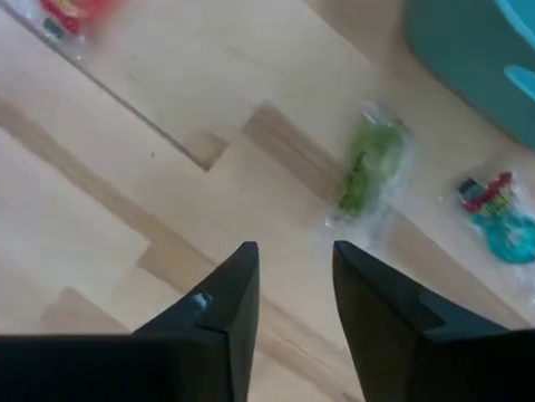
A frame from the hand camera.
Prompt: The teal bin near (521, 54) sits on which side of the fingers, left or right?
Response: right

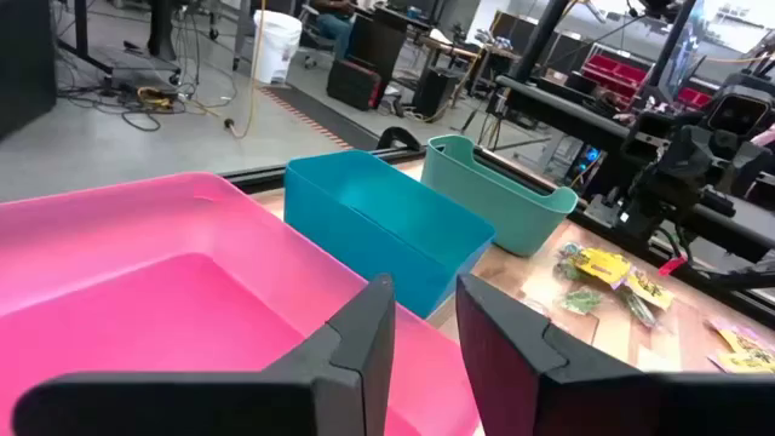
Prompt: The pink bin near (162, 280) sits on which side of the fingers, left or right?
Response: left

